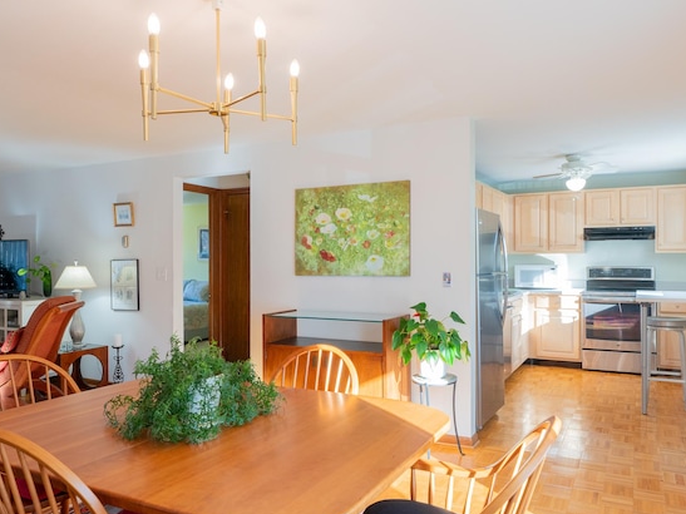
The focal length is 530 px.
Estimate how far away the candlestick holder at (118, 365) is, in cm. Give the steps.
Edge pixels: (118, 345), (118, 383)
Actual size ≈ 36.3 cm
Size in pixels = 383 - 345 = 38 px
Distance from the camera = focal length × actual size / size in pixels = 530 × 36.3 / 38 = 506.3 cm
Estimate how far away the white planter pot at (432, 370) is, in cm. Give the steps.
Edge pixels: (420, 369), (445, 369)
Actual size ≈ 16.0 cm
Size in pixels = 445 - 420 = 25 px
Distance from the camera = focal length × actual size / size in pixels = 530 × 16.0 / 25 = 339.2 cm
